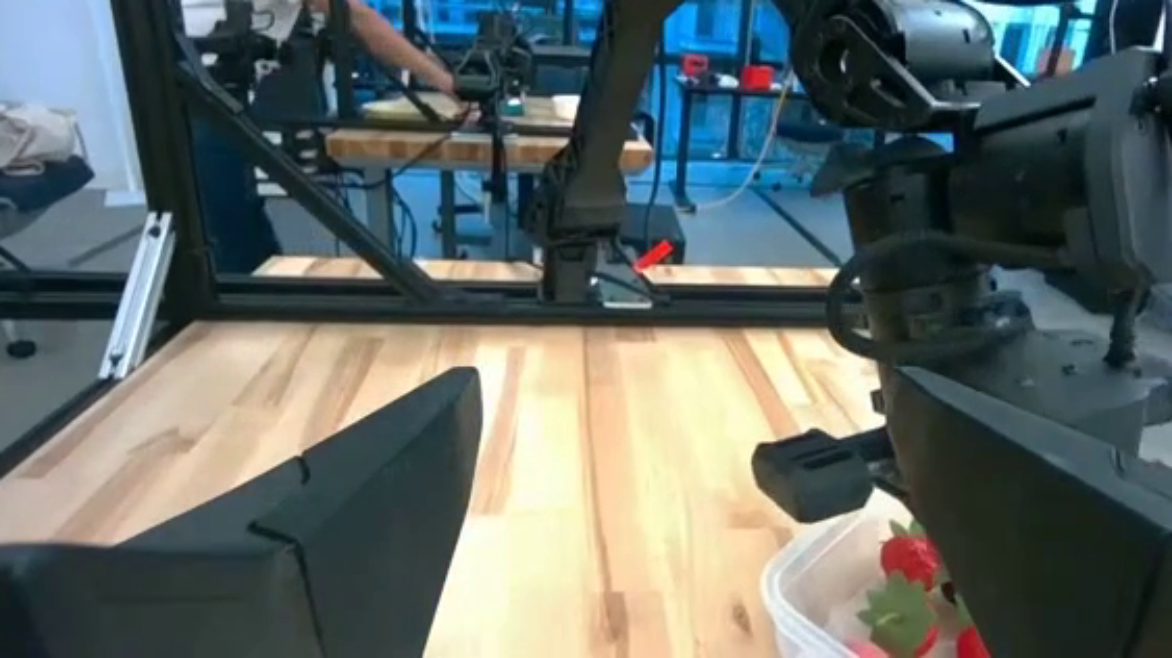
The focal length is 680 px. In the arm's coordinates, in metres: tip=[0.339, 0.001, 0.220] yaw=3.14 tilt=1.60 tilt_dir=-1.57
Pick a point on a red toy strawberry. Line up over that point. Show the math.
Red toy strawberry: pixel (908, 557)
Where the gripper would land: below the picture
Gap right in the picture ≈ 0.149 m
Gap up in the picture ≈ 0.200 m
Picture right, in the arm's axes = (cos(yaw), sin(yaw)) = (cos(3.14), sin(3.14)) = (-1.000, 0.002)
Picture up, in the arm's axes = (-sin(yaw), cos(yaw)) = (-0.002, -1.000)
Move = gap right * picture right + gap up * picture up = 0.149 * (-1.000, 0.002) + 0.200 * (-0.002, -1.000) = (-0.149, -0.200) m
Target = tip + move = (0.339, 0.001) + (-0.149, -0.200) = (0.190, -0.199) m
Distance to move = sqrt((-0.149)^2 + (-0.200)^2) = 0.249 m
Lined up already (within 0.02 m)? 0.249 >= 0.02, so no
